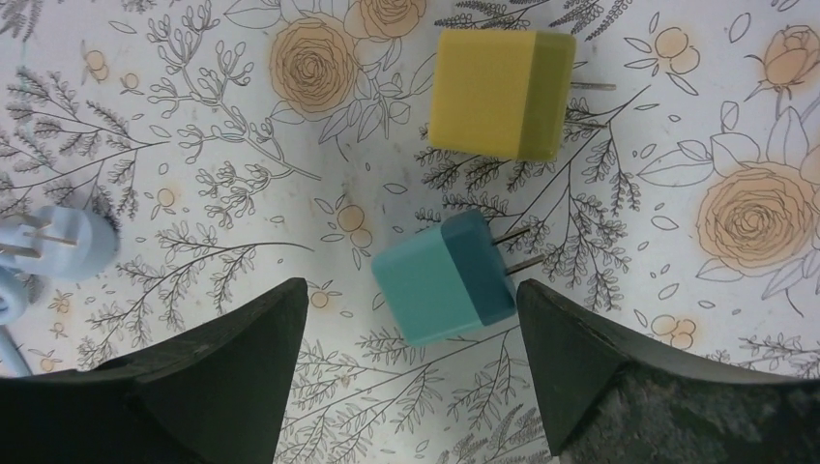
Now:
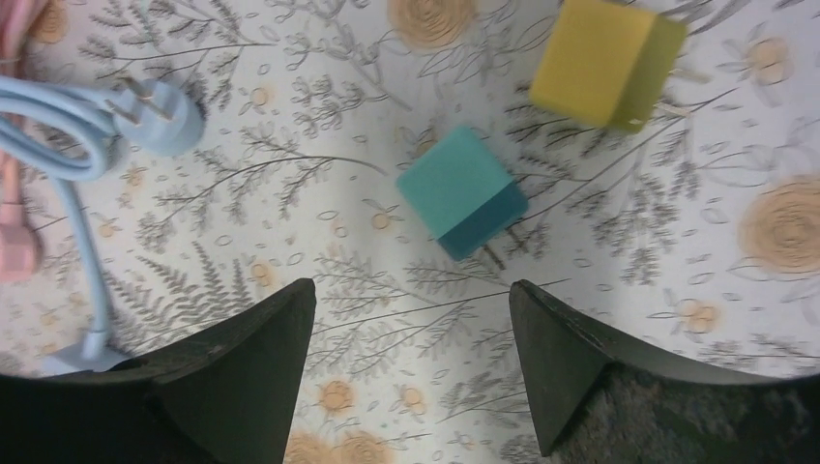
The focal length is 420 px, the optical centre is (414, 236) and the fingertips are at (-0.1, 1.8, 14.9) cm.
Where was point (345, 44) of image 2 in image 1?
[238, 126]
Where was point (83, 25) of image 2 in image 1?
out of view
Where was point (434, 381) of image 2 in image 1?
[418, 454]
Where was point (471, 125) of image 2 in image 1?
[385, 181]
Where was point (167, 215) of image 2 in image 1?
[105, 336]
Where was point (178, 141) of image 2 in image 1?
[90, 262]
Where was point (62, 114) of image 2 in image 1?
out of view
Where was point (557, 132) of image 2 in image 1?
[476, 170]
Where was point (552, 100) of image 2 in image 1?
[455, 142]
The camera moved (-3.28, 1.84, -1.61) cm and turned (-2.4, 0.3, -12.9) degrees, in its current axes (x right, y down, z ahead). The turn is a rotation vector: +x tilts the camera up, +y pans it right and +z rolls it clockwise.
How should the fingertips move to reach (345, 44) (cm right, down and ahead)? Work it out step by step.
Match in image 1: (238, 126)
Lens distortion: small
Corrected for the turn = (238, 126) rotated by (2.4, -0.3, 12.9) degrees = (264, 69)
Parallax in x = 264 - 345 = -81 px
Pixels from centre = 264 - 414 = -150 px
Depth = (focal length · move right - pixels from centre · move ahead) / parallax = (420 · (-3.28) - (-150) · (-1.61)) / (-81) = (-1377.6 - 241.5) / (-81) = -1619.1 / (-81) = 20.0 cm
Right of the camera = (x - centre x) · depth / focal length = (345 - 414) · 20.0 / 420 = -3.3 cm
Down from the camera = (y - centre y) · depth / focal length = (44 - 236) · 20.0 / 420 = -9.1 cm
Offset = (right, down, depth) - fingertips = (-3.3, -9.1, 20.0) - (-0.1, 1.8, 14.9) = (-3.2, -10.9, 5.1) cm
Would the fingertips close on that exact spot? no
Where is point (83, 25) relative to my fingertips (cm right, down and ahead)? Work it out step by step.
Match in image 1: out of view, so can't triangulate
Estimated depth ≈ 22.9 cm
Right of the camera ≈ -18.3 cm
Down from the camera ≈ -11.7 cm
Offset = (right, down, depth) - fingertips = (-18.3, -11.7, 22.9) - (-0.1, 1.8, 14.9) = (-18.2, -13.5, 8.0) cm
Would the fingertips close on that exact spot? no
